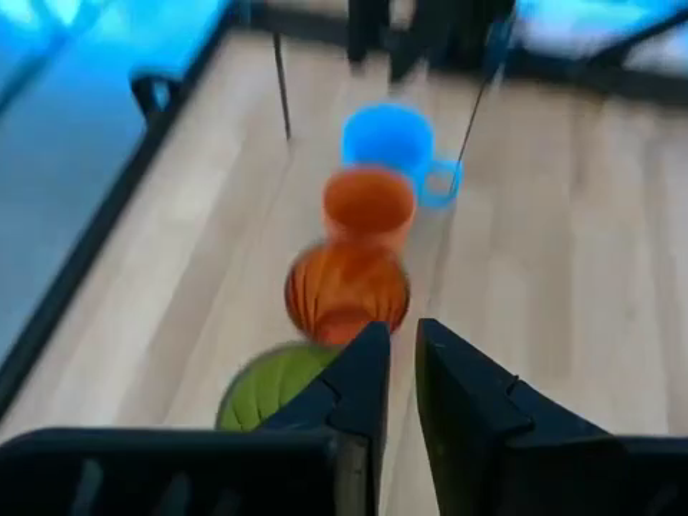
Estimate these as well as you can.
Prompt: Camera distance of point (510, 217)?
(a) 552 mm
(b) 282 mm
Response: a

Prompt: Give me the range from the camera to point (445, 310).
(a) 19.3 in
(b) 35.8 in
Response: a

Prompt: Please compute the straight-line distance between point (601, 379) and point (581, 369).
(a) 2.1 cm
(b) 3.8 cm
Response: a

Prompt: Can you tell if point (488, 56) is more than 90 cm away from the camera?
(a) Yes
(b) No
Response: b

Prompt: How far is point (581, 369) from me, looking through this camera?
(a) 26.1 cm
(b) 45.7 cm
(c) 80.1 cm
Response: b

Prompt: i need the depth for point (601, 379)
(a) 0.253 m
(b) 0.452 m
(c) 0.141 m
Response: b

